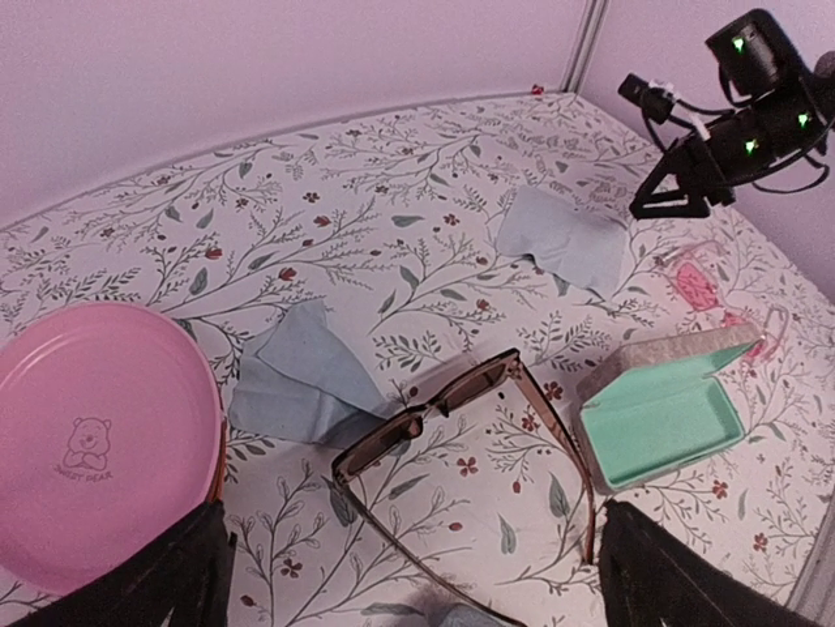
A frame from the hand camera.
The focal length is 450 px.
- How big is the gap between the gripper tips and the pink plate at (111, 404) (m)? Just the number.
= 0.250
- L/R offset to the case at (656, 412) from the tips (m)?
= 0.196 to the right
- How far forward along the gripper's pointing direction does the pale blue cloth at (303, 391) sit relative to the gripper's fingertips (m)? Just the number.
= 0.170
- Distance from the jaw tips to the case along the approach axis (m)? Just the number.
= 0.188
